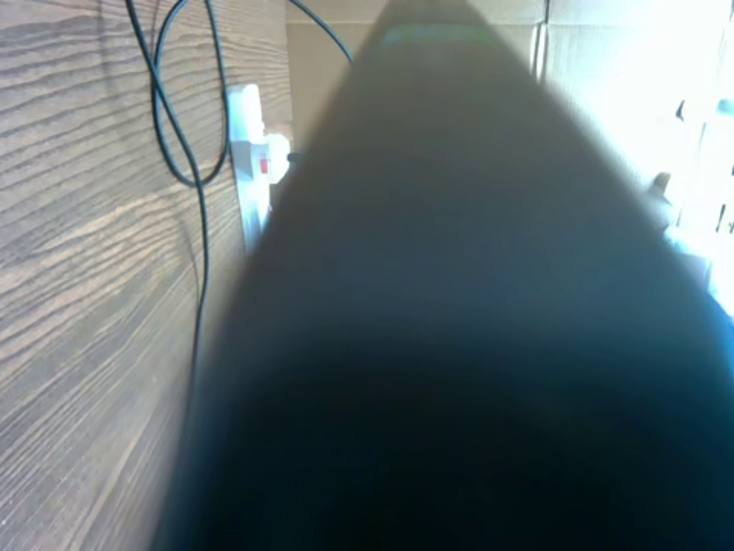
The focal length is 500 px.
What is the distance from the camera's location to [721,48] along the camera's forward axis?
82.2 cm

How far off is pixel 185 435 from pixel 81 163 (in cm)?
26.7

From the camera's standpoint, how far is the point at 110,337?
0.341m

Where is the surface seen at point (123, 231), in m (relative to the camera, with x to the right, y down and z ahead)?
(-0.171, -0.031, 0.355)

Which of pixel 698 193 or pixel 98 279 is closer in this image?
pixel 98 279

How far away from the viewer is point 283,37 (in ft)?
2.707

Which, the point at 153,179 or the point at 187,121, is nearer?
the point at 153,179

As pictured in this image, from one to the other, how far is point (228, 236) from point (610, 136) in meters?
0.721

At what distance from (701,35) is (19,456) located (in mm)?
1061

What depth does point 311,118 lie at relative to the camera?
36.66 inches

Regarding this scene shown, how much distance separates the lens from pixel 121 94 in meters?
0.351

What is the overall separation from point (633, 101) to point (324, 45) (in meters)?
0.561

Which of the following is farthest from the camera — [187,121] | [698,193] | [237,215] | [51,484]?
[698,193]

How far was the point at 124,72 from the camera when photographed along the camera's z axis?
13.89 inches

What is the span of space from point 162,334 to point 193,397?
9.2 centimetres

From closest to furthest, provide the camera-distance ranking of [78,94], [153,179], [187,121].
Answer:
[78,94] < [153,179] < [187,121]

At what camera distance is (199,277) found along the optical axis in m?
0.493

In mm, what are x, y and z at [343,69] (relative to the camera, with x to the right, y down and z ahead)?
(-42, -372, 900)

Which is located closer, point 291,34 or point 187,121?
point 187,121

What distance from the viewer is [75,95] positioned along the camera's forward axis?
30.1 centimetres

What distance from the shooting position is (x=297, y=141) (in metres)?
0.945

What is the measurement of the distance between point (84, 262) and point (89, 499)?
0.149 m

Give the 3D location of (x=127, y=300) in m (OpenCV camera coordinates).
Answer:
(-0.171, 0.018, 0.362)
